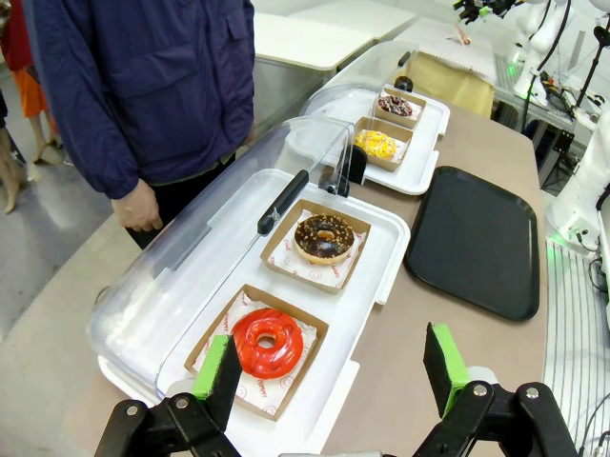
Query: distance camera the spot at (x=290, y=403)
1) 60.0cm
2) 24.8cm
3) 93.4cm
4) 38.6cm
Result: 4
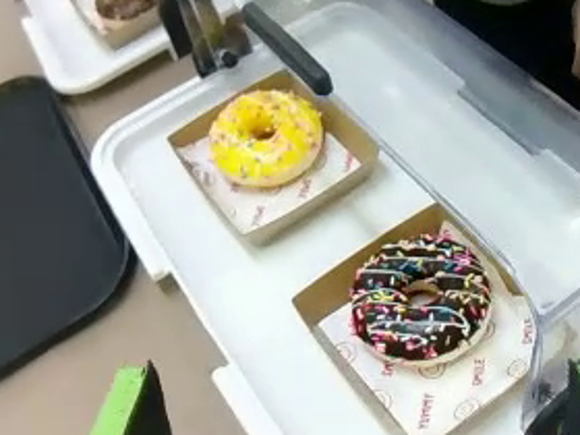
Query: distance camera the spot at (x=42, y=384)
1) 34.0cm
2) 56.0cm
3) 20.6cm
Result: 2
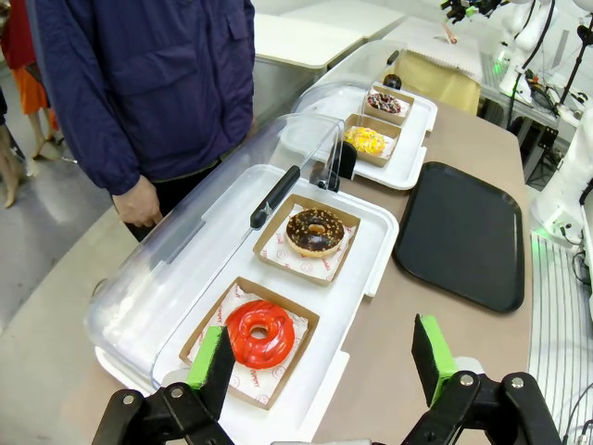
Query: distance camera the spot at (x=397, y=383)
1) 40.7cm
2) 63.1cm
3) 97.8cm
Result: 1
